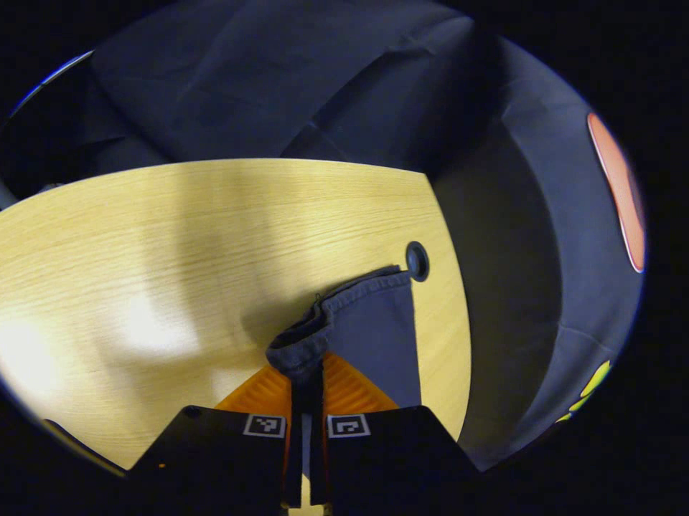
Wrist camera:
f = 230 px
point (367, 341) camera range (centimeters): 19.4
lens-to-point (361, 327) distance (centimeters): 19.3
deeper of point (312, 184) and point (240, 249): point (312, 184)
